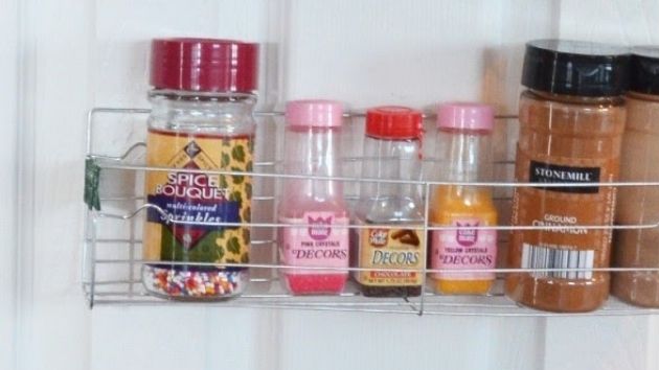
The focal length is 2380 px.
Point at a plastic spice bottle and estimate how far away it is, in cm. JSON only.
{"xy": [567, 175], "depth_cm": 124.5}
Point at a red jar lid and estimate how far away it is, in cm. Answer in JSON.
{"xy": [204, 65], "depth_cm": 120.2}
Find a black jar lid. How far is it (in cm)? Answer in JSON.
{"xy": [575, 68], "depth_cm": 122.8}
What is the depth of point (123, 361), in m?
1.320
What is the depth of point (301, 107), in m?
1.250
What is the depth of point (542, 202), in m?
1.251
